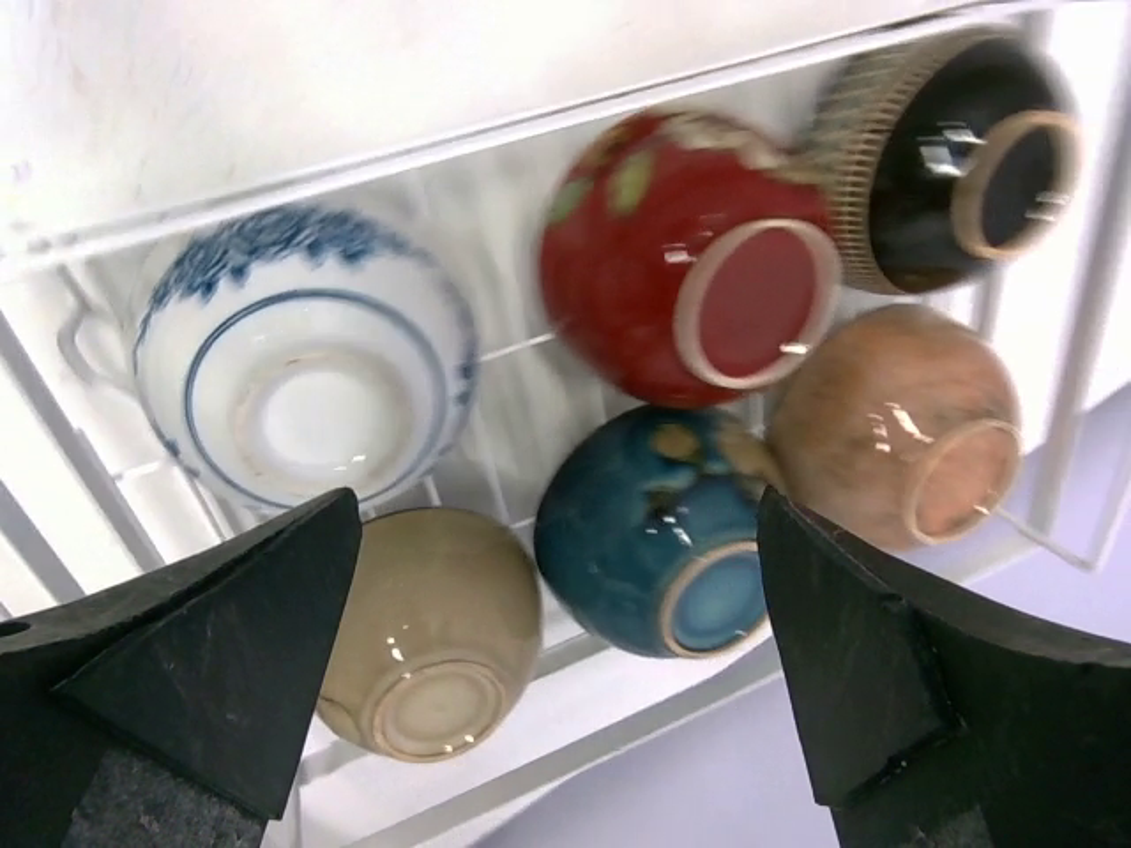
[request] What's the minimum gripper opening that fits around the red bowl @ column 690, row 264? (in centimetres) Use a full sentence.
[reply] Measured across, the red bowl @ column 690, row 264 comes to 10.3 centimetres.
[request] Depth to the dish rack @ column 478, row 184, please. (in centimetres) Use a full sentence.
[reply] The estimated depth of the dish rack @ column 478, row 184 from the camera is 28.5 centimetres.
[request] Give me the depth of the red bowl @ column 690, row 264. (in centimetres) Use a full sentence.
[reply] As far as I can tell, the red bowl @ column 690, row 264 is 21.3 centimetres from the camera.
